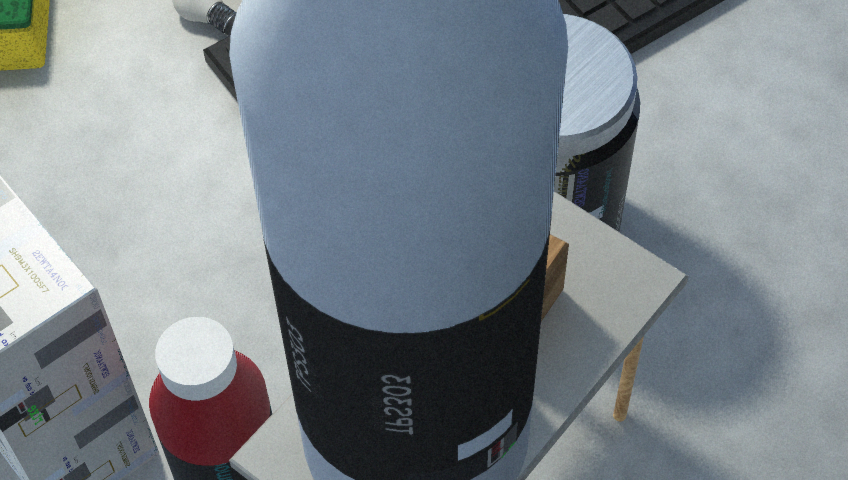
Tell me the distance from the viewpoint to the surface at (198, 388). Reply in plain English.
58.8 centimetres.
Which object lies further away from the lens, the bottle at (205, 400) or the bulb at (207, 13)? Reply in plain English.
The bulb lies farther out.
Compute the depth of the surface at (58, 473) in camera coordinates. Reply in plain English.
Its depth is about 66.4 centimetres.
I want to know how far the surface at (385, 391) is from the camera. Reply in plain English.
I'd say 47.4 centimetres.
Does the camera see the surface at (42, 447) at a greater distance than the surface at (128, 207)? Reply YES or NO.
NO
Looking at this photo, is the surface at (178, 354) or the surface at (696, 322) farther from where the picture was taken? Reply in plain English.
That would be the surface at (696, 322).
